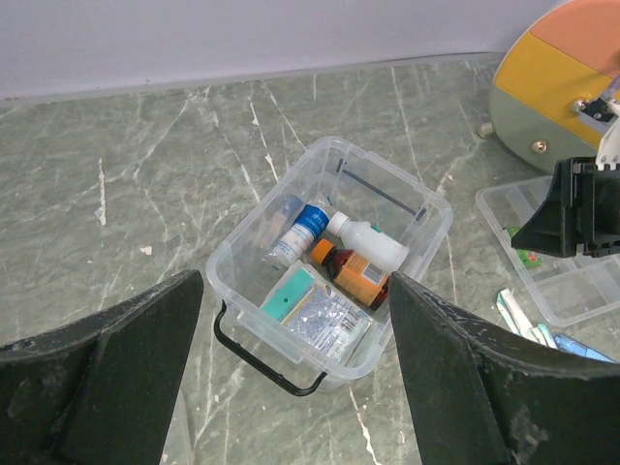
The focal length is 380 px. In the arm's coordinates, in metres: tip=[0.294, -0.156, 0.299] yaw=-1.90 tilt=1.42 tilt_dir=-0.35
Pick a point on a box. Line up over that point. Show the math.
Box: at (336, 173)
Spot straight below the gripper: (267, 395)
Gap right in the image ≈ 0.060 m
Gap up in the image ≈ 0.235 m
Image right, in the arm's axes = (cos(yaw), sin(yaw)) = (cos(-1.90), sin(-1.90)) = (-0.323, -0.946)
Image up, in the arm's axes = (-sin(yaw), cos(yaw)) = (0.946, -0.323)
Move = gap right × image right + gap up × image up = 0.060 × (-0.323, -0.946) + 0.235 × (0.946, -0.323) = (0.203, -0.133) m
Goal = tip + move = (0.294, -0.156) + (0.203, -0.133) = (0.497, -0.289) m
Length of the move = √(0.203² + (-0.133)²) = 0.243 m
Lined up before the move (within 0.02 m)? 0.243 ≥ 0.02, so no
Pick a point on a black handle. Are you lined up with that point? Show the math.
Black handle: at (283, 380)
Spot straight below the gripper: (267, 395)
Gap right in the image ≈ 0.009 m
Gap up in the image ≈ 0.002 m
Image right, in the arm's axes = (cos(yaw), sin(yaw)) = (cos(-1.90), sin(-1.90)) = (-0.323, -0.946)
Image up, in the arm's axes = (-sin(yaw), cos(yaw)) = (0.946, -0.323)
Move = gap right × image right + gap up × image up = 0.009 × (-0.323, -0.946) + 0.002 × (0.946, -0.323) = (-0.001, -0.009) m
Goal = tip + move = (0.294, -0.156) + (-0.001, -0.009) = (0.293, -0.165) m
Length of the move = √((-0.001)² + (-0.009)²) = 0.009 m
Lined up (within 0.02 m)? 0.009 < 0.02, so yes
